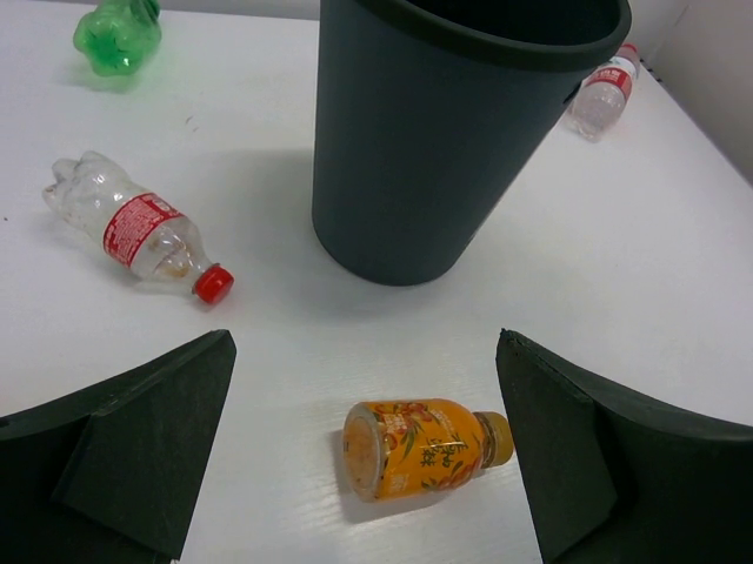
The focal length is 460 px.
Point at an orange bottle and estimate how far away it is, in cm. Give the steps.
Location: (414, 447)
Edges: (426, 399), (430, 491)
Span in the image = √((430 - 426)² + (491 - 399)²) = 92 px
True span ≈ 5.8 cm
Distance = focal length × true span / span in the image = 460 × 5.8 / 92 = 29.0 cm
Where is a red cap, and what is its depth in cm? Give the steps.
Location: (213, 287)
Edges: (201, 298), (227, 271)
Span in the image = √((227 - 201)² + (298 - 271)²) = 37 px
True span ≈ 2.9 cm
Distance = focal length × true span / span in the image = 460 × 2.9 / 37 = 36.1 cm
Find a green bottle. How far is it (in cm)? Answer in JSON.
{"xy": [119, 34], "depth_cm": 45.1}
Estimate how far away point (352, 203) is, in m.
0.352
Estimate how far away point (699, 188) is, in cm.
60.7
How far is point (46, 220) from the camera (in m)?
0.386
